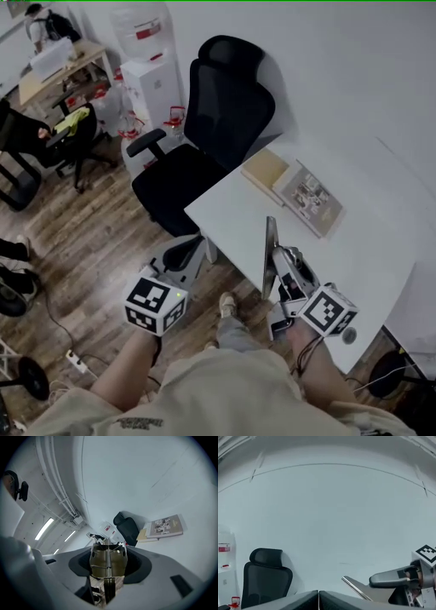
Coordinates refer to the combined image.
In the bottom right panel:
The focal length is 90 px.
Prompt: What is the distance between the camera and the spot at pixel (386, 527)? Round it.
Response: Around 0.81 meters

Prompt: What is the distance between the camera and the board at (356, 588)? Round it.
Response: Around 0.16 meters

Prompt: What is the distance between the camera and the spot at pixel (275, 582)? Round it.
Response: Around 0.57 meters

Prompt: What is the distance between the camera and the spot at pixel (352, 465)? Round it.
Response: Around 1.03 meters

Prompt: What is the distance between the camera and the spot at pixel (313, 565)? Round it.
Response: Around 0.73 meters

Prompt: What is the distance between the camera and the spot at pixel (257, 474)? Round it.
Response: Around 1.08 meters

